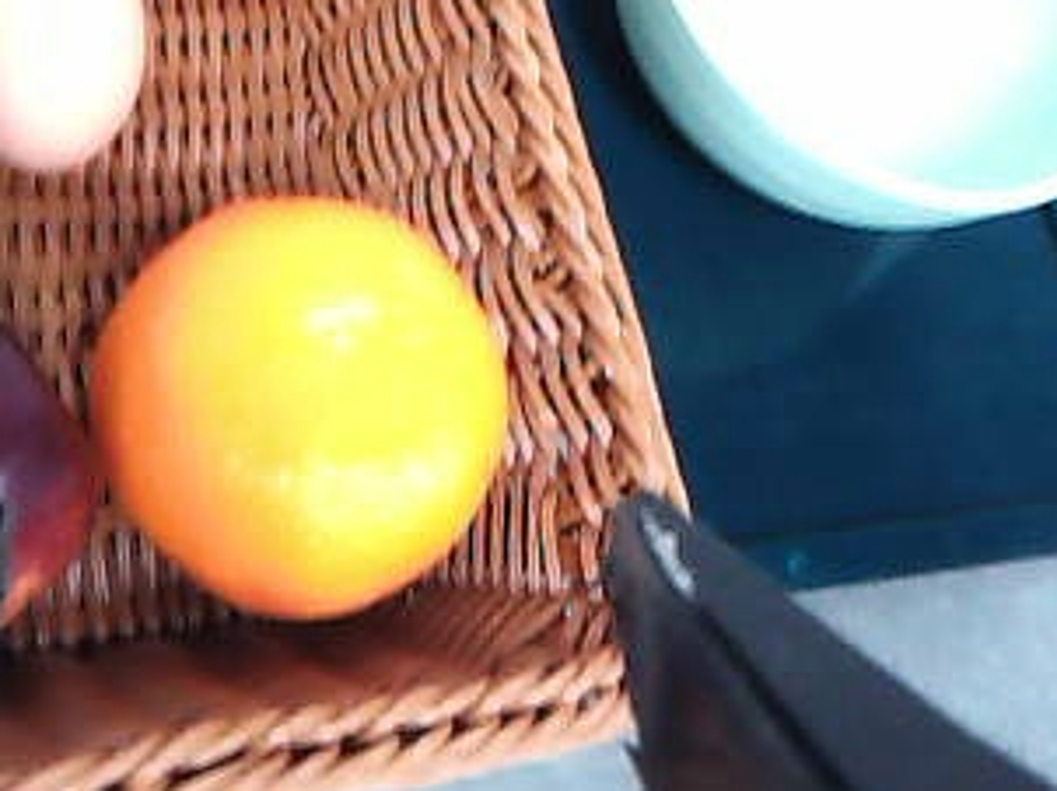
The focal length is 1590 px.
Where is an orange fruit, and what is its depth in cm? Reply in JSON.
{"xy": [299, 369], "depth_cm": 27.3}
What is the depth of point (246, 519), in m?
0.270
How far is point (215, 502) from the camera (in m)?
0.270
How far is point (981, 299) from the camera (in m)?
0.424
